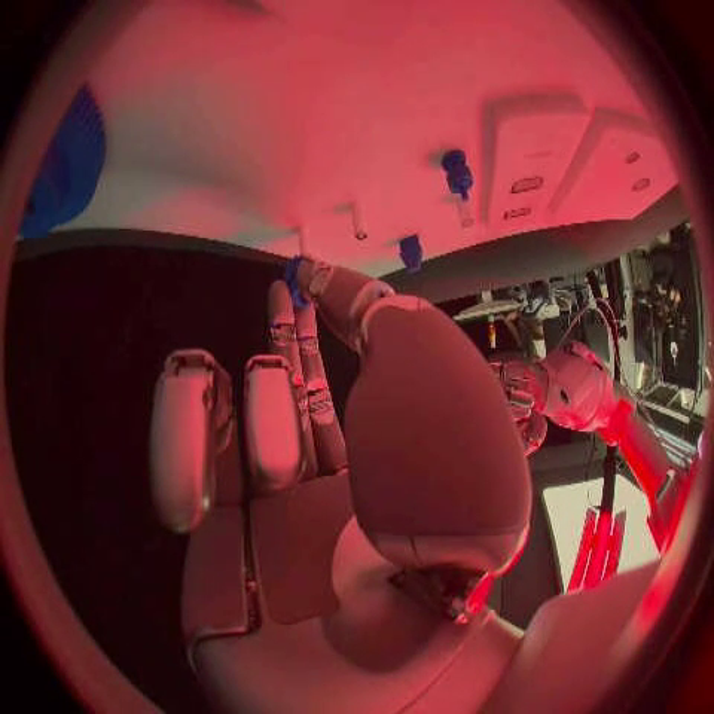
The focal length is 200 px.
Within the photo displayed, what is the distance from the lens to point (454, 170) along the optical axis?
7.7 centimetres

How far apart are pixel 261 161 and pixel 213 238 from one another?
0.07m

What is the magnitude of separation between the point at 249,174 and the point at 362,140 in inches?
2.07

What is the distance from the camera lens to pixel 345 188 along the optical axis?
0.10 m

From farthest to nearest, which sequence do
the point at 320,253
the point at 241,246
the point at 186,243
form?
the point at 320,253 > the point at 241,246 > the point at 186,243

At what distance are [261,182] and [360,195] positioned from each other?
0.06 meters

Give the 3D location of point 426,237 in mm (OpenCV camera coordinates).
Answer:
(70, -91, 169)

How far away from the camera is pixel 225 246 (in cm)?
11.8

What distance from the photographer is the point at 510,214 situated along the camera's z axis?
11.4cm

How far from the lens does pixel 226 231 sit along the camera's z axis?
0.10 meters

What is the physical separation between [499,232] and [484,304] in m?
1.40

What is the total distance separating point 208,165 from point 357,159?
0.07 m

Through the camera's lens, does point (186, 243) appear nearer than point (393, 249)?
Yes

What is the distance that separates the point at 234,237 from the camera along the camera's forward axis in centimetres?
11.2

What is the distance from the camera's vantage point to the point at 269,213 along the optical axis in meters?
0.10

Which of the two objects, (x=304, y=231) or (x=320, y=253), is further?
(x=320, y=253)

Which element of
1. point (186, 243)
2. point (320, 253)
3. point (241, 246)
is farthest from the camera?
point (320, 253)

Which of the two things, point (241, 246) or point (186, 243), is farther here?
point (241, 246)

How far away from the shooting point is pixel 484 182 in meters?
0.09

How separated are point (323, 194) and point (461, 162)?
77mm

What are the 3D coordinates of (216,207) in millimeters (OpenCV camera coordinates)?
(-73, -64, 81)

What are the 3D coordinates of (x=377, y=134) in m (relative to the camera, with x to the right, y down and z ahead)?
(0.011, -0.077, 0.065)

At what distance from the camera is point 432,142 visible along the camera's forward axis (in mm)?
69
